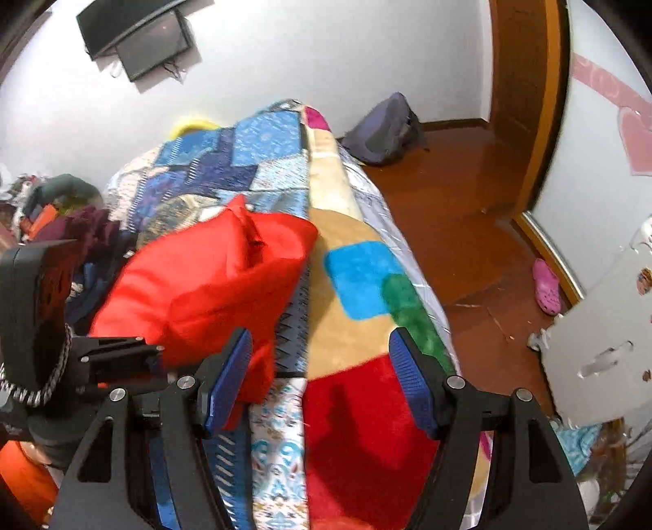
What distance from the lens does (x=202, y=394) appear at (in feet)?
0.213

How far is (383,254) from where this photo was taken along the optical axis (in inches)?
11.72

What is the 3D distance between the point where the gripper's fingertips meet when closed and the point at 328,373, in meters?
0.088

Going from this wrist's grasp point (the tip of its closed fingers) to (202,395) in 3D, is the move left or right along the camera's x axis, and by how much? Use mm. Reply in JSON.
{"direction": "left", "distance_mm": 37}

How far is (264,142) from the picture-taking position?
1.988 feet

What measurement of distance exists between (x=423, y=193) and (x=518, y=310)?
69.5cm

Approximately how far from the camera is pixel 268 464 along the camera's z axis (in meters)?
0.149

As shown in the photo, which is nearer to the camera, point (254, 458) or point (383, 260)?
point (254, 458)

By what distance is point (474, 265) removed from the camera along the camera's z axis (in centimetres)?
81.9

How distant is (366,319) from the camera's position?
0.769 feet

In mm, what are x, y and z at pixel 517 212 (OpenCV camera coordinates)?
(853, -242, 801)

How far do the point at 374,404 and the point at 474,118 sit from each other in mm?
2092

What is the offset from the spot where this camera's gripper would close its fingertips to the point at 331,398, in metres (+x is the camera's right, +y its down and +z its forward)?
(0.009, 0.068, 0.054)

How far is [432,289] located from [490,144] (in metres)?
1.270

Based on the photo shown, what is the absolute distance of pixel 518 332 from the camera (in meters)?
0.626

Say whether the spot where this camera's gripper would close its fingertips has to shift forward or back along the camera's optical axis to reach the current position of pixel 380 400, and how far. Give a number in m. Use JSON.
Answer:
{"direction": "forward", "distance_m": 0.044}

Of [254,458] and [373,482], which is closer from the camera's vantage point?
[373,482]

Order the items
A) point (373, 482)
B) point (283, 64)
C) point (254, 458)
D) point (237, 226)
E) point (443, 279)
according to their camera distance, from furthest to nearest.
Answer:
point (283, 64) → point (443, 279) → point (237, 226) → point (254, 458) → point (373, 482)

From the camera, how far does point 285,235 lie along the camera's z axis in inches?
9.89

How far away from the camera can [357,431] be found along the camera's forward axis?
0.526 feet

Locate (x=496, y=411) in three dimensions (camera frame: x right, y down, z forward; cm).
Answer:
(6.0, 4.8, 5.8)

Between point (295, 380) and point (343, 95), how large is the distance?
58.66 inches

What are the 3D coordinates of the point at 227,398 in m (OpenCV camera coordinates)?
(-0.032, 0.045, 0.075)

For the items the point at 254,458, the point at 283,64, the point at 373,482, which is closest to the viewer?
the point at 373,482

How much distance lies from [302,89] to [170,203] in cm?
112.2

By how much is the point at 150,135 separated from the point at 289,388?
156.1 centimetres

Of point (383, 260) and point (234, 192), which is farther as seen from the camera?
point (234, 192)
